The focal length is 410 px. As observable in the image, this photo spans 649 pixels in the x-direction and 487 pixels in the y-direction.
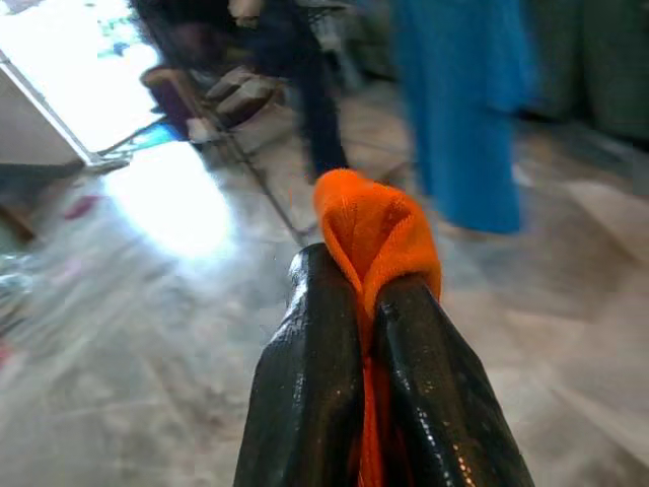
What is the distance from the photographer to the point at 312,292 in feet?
0.237

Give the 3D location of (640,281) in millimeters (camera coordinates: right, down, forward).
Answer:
(673, 82, 867)

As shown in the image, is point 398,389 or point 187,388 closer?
point 398,389

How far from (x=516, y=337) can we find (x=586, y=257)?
26.4cm

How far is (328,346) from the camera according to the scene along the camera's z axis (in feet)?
0.202

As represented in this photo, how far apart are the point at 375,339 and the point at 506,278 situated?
992 mm

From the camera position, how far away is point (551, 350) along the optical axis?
839 mm

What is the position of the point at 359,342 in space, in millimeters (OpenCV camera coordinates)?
(5, 16, 66)

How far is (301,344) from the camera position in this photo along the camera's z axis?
0.062 metres

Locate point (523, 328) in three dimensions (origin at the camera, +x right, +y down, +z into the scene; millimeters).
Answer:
(428, 184, 879)

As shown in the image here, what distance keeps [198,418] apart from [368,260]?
105.8cm

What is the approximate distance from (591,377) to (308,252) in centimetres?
92.6

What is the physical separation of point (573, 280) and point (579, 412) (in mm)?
282

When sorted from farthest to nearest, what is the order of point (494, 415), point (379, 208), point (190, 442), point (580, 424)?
point (190, 442), point (580, 424), point (379, 208), point (494, 415)

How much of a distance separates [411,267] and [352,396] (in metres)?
0.029

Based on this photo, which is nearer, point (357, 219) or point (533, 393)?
point (357, 219)

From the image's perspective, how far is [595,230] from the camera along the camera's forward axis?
972 mm

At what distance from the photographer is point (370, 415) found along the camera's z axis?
6.9cm

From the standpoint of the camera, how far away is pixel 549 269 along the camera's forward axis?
94.6 cm

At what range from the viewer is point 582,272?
0.915 meters

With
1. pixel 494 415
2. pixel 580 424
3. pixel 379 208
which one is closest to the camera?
pixel 494 415

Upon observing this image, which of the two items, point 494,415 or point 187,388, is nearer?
point 494,415

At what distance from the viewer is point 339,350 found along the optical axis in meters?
0.062
